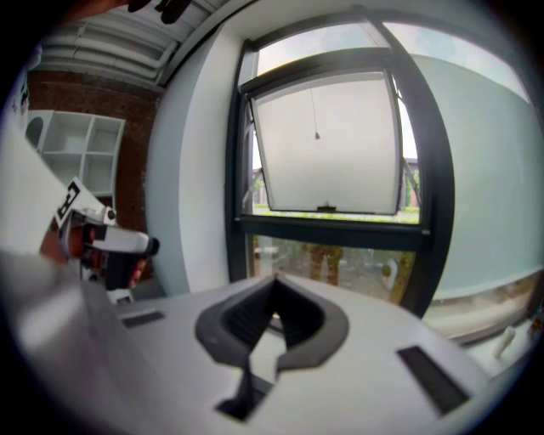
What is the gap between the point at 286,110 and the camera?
64.4cm

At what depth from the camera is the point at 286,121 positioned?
0.673 metres

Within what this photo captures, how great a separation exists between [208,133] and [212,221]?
44.5 centimetres

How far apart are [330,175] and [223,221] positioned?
2.135ft

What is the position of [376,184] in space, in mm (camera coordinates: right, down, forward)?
(546, -155, 576)

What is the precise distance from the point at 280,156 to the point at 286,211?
0.367 meters

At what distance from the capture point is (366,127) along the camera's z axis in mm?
494

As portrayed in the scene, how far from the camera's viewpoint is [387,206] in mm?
576

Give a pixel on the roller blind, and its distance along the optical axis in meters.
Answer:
[327,145], 0.627 meters

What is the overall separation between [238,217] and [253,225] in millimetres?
106

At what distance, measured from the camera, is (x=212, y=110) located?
0.525 meters

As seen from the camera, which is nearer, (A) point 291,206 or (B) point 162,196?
(B) point 162,196

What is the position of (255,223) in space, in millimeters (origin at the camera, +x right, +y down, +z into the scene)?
(-95, 51, 618)

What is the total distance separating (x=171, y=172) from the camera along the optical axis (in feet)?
1.541

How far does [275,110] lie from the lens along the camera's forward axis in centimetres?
67.1

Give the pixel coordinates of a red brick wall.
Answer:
[51,98]

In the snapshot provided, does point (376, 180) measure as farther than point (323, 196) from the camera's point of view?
No

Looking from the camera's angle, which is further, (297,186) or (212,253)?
(297,186)

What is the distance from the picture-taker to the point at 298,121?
0.644m
